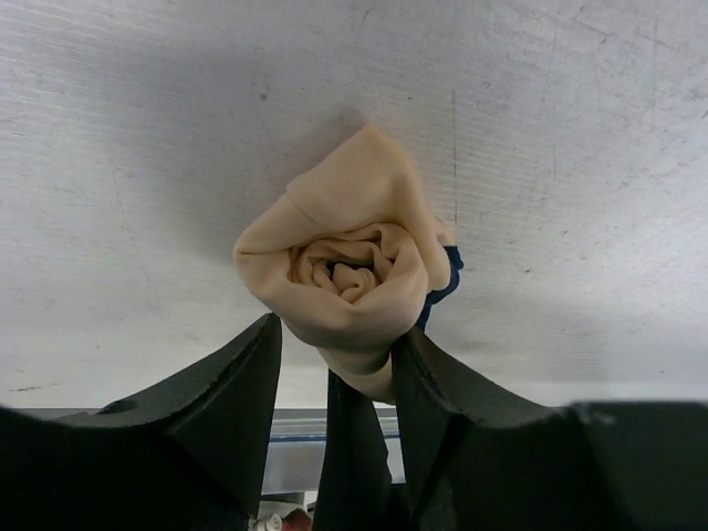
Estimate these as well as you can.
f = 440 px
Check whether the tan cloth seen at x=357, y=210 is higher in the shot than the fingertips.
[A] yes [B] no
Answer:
A
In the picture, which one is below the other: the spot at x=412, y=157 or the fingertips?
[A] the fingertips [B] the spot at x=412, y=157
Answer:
A
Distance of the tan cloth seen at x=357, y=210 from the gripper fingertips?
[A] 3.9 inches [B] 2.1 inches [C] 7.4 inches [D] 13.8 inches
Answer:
B
